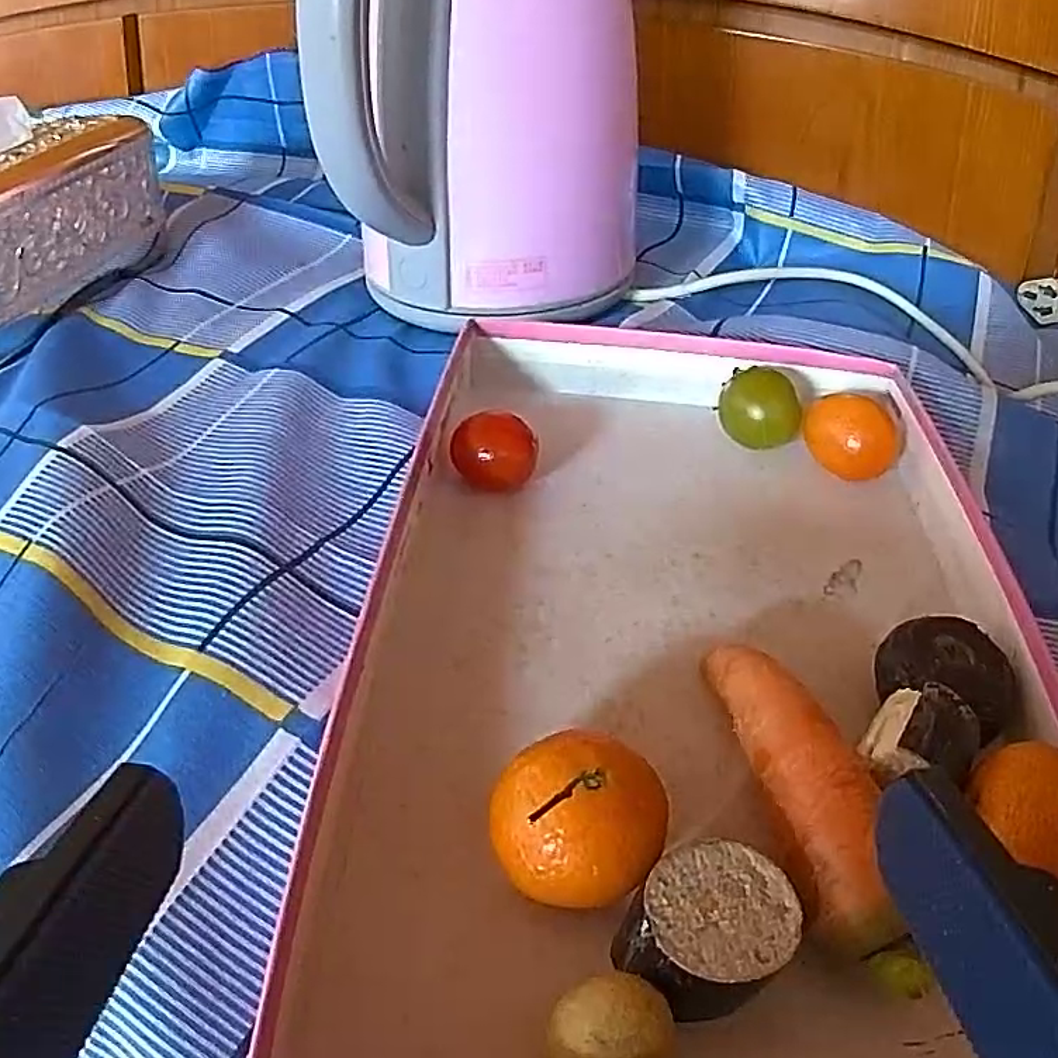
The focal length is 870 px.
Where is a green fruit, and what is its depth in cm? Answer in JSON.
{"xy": [757, 404], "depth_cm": 32.5}
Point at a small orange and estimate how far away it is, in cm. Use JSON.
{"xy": [850, 432], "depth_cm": 31.4}
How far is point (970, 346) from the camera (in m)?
0.450
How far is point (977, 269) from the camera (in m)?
0.480
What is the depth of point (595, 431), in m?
0.344
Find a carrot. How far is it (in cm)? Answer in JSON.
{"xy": [792, 771], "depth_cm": 19.0}
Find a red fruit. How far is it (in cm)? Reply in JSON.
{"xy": [495, 446], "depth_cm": 29.8}
